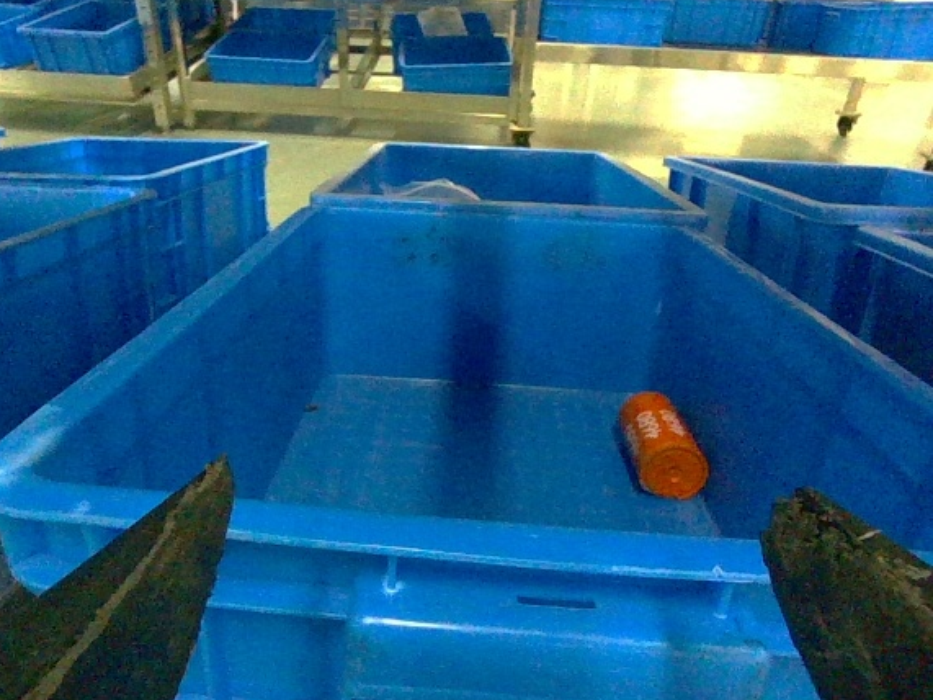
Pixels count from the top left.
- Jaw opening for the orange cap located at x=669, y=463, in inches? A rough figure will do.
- 2 in
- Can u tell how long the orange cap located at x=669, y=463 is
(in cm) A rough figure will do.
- 9 cm
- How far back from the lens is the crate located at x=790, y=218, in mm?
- 629 mm
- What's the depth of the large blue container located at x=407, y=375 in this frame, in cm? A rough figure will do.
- 60 cm
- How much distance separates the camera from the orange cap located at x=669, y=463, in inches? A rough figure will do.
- 18 in
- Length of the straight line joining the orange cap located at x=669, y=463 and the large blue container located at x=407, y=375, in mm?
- 243 mm
